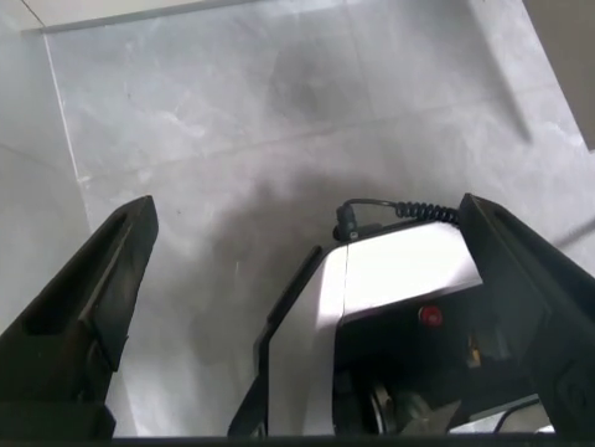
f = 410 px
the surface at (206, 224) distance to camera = 74 cm
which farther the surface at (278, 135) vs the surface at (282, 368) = The surface at (278, 135)
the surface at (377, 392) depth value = 56 cm
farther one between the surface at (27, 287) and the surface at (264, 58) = The surface at (264, 58)
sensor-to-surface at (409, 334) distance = 55 cm
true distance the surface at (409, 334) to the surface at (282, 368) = 18 cm
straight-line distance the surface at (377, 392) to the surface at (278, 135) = 47 cm
